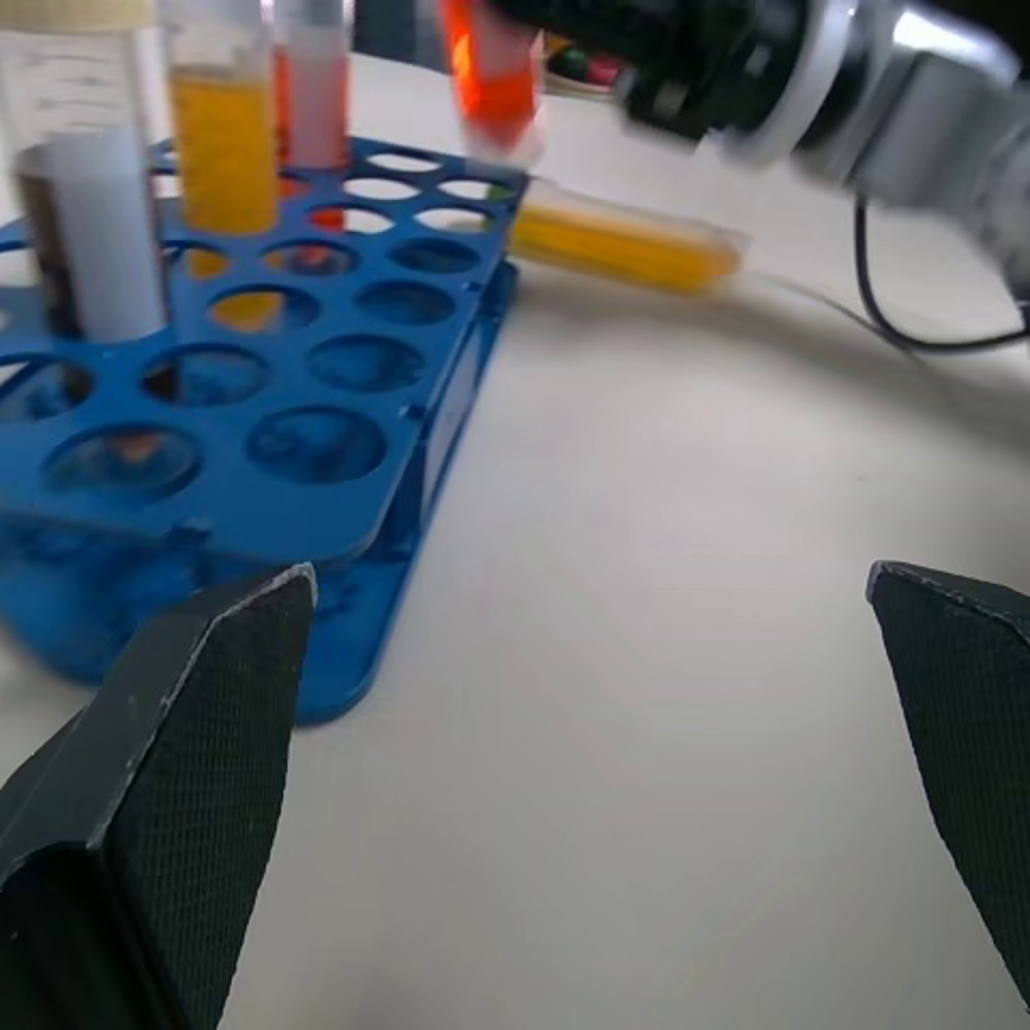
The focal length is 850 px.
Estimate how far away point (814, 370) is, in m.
0.34
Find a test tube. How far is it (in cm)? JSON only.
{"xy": [494, 63], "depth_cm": 28.1}
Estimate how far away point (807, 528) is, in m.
0.25
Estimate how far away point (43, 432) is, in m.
0.17
